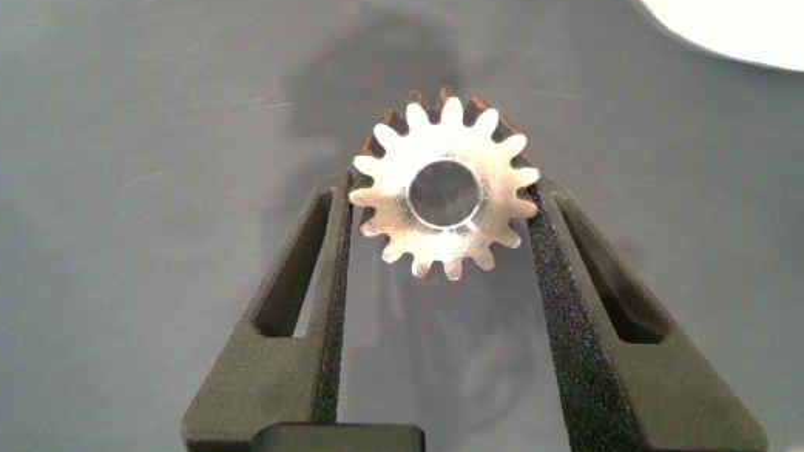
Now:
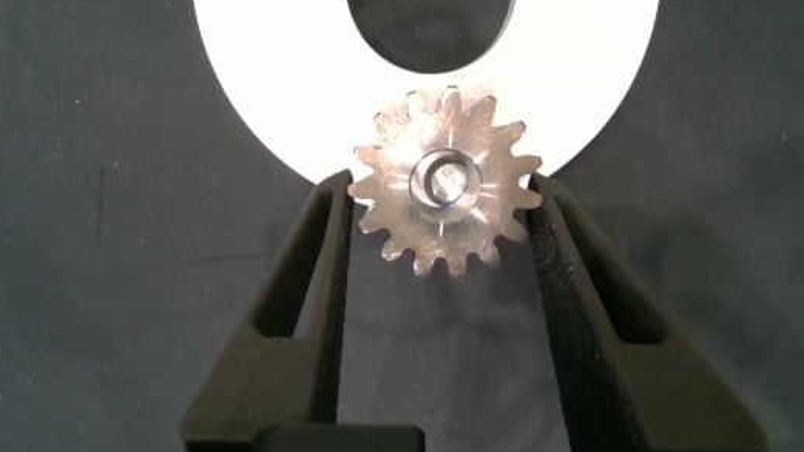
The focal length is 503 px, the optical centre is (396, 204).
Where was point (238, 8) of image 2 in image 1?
out of view
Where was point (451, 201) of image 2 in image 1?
moved
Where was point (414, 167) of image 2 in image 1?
moved
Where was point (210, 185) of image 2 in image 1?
out of view
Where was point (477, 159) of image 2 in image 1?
moved
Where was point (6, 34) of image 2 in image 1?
out of view
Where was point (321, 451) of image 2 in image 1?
on the gripper
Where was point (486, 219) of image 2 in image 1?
moved
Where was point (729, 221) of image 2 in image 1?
out of view
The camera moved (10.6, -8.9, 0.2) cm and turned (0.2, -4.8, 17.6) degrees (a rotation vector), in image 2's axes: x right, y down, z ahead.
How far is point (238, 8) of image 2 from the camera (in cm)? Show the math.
In image 1: out of view, so can't triangulate
Depth ≈ 14.6 cm
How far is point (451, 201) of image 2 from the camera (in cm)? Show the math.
In image 1: it moved, so can't triangulate
Depth ≈ 10.8 cm
